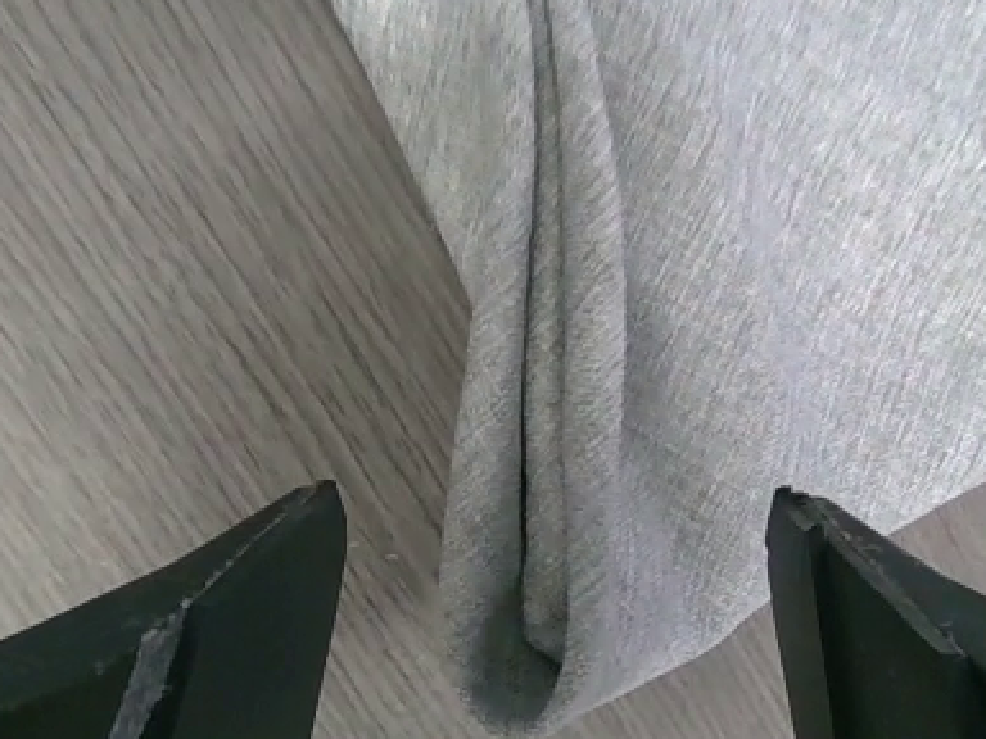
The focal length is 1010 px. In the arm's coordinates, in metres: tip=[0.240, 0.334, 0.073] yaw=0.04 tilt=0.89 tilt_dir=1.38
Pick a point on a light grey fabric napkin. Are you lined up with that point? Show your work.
Light grey fabric napkin: at (861, 134)
Going straight down, the gripper lands at: (497, 492)
Offset right in the picture: about 0.081 m
Offset up in the picture: about 0.077 m
Picture right, in the arm's axes = (cos(yaw), sin(yaw)) = (cos(0.04), sin(0.04)) = (0.999, 0.040)
Picture up, in the arm's axes = (-sin(yaw), cos(yaw)) = (-0.040, 0.999)
Move = offset right * picture right + offset up * picture up = 0.081 * (0.999, 0.040) + 0.077 * (-0.040, 0.999) = (0.078, 0.080) m
Goal = tip + move = (0.240, 0.334) + (0.078, 0.080) = (0.318, 0.414) m
Length of the move = sqrt(0.078^2 + 0.080^2) = 0.112 m
Lined up (within 0.02 m)? 0.112 >= 0.02, so no
